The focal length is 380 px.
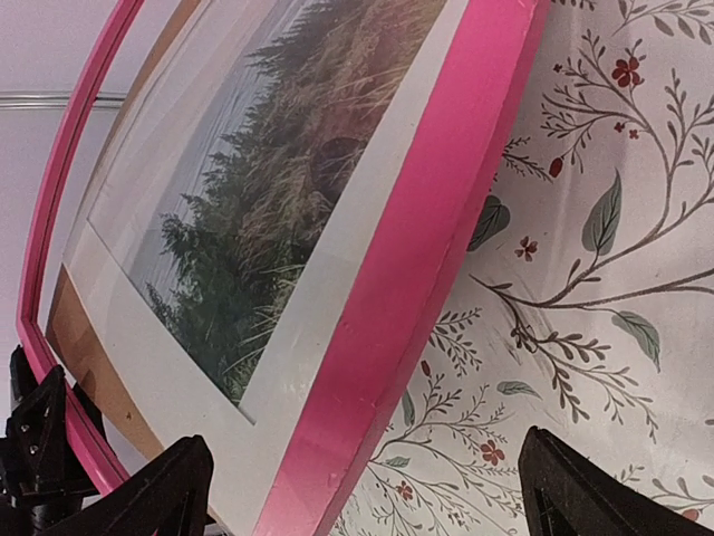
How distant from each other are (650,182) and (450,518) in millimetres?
205

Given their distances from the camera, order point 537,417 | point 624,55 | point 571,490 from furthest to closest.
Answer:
1. point 537,417
2. point 624,55
3. point 571,490

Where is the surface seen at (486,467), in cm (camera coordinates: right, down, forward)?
(6.6, 10.3, 16.9)

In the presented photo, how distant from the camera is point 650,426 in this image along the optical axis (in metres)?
0.103

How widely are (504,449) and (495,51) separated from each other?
168 mm

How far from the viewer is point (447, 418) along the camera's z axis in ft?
0.630

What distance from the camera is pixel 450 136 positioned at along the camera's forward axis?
0.102 meters

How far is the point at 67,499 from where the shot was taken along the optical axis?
0.606 ft

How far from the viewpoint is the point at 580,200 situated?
13.0 centimetres

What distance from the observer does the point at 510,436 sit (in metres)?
0.158

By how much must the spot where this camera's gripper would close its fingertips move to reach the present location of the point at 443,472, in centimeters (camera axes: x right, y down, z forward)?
(4.7, 6.7, 10.1)

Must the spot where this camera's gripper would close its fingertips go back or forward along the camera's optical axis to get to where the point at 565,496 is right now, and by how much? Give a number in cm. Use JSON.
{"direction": "back", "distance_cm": 2.2}

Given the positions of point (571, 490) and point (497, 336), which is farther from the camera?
point (497, 336)

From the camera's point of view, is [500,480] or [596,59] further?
[500,480]

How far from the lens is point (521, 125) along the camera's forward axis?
0.149 metres

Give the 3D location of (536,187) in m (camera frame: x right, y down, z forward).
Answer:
(0.074, -0.033, 0.146)

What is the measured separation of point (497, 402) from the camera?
0.543 feet

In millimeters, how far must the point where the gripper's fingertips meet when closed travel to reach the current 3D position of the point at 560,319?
99

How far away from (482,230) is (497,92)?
3.32 inches

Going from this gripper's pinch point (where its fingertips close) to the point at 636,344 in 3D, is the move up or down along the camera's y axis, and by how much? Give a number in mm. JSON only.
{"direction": "up", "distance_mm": 24}

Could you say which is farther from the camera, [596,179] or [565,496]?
[596,179]

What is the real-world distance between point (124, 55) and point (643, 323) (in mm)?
771

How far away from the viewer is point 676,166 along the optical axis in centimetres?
9.7

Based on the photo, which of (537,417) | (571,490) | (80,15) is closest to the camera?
(571,490)

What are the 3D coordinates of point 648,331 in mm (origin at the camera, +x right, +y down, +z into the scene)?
(104, 23, 108)

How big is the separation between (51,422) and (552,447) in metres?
0.271
